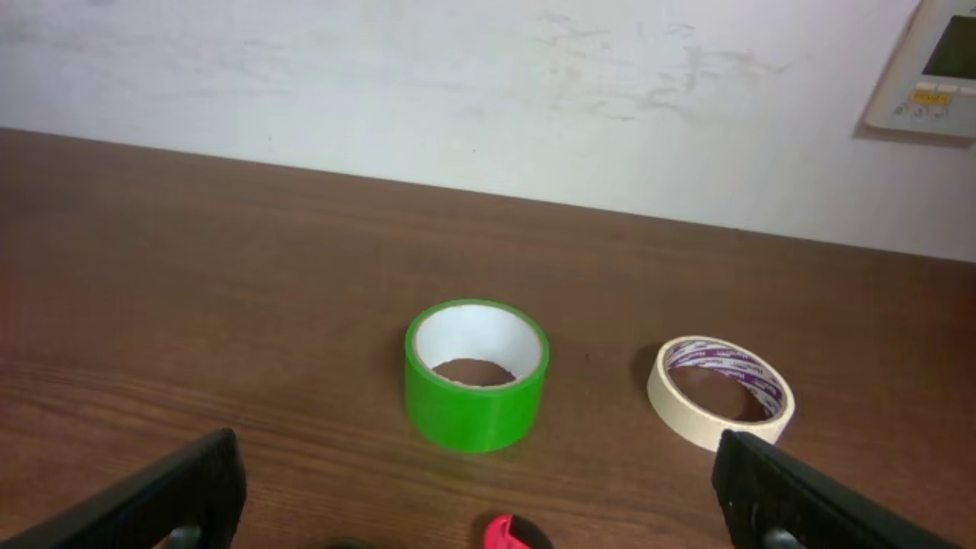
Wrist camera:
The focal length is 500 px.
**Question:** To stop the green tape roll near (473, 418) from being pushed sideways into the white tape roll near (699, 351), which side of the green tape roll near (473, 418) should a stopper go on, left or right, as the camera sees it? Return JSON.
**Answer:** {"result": "right"}

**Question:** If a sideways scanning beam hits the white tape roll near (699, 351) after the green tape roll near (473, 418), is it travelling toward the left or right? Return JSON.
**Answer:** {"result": "right"}

